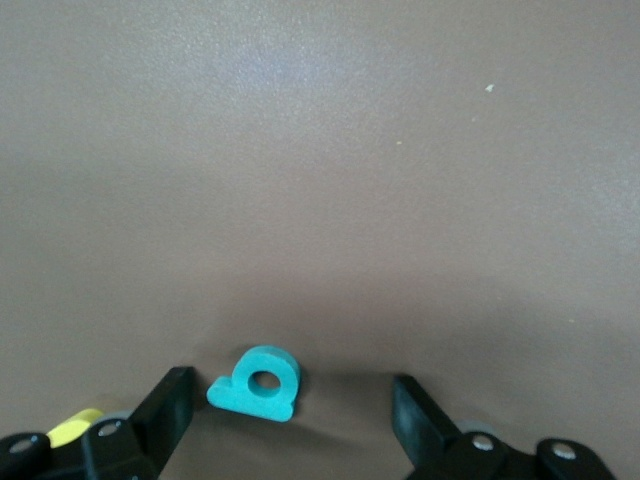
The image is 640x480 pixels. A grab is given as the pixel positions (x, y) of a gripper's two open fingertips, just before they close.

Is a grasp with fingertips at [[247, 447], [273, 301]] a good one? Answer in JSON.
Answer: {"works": true}

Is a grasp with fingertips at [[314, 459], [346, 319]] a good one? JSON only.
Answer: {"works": false, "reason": "misses"}

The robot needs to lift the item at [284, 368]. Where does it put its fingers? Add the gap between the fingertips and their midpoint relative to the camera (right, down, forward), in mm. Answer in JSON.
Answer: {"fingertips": [[247, 433], [270, 316]], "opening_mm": 47, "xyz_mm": [-24, 50, 144]}

